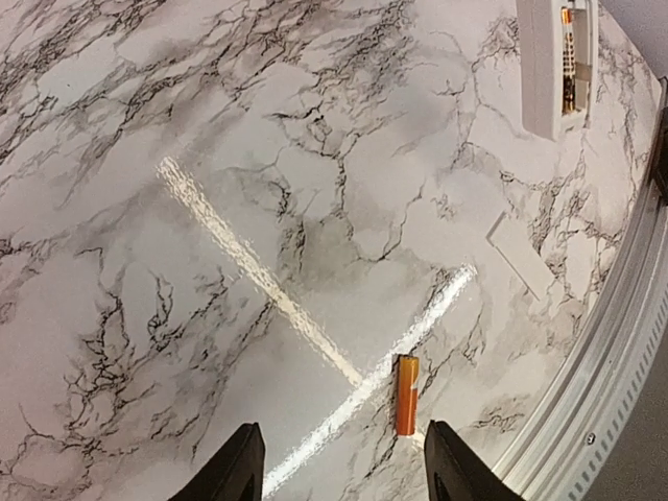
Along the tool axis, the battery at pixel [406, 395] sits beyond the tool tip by 6.6 centimeters.
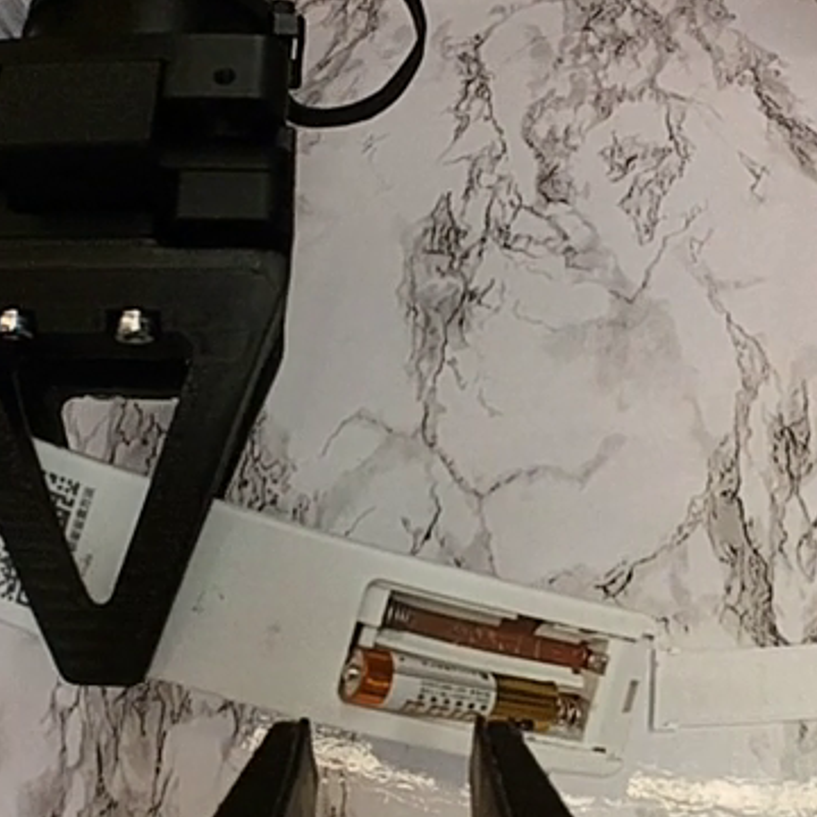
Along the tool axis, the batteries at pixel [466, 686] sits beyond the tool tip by 3.2 centimeters.
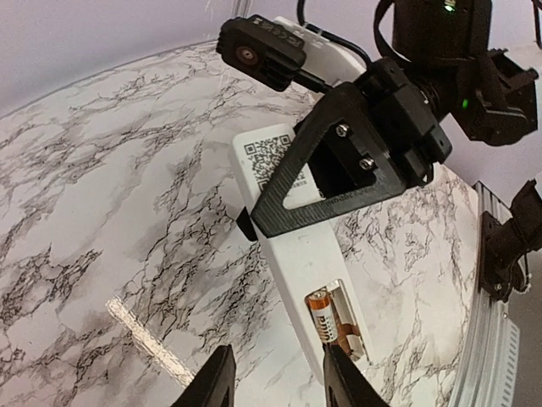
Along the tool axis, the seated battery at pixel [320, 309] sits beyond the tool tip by 3.9 centimeters.
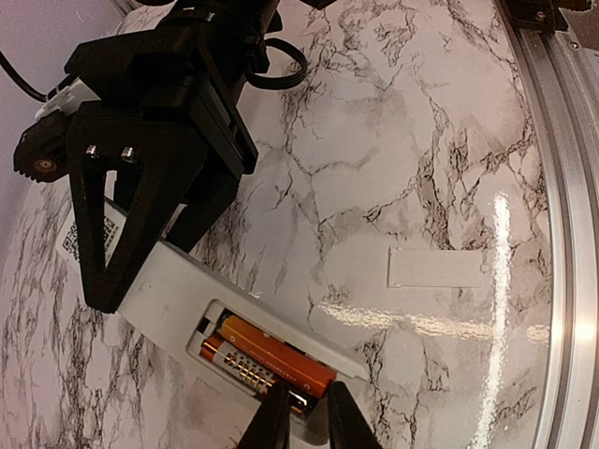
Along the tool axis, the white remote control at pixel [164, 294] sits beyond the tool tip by 2.6 centimeters.
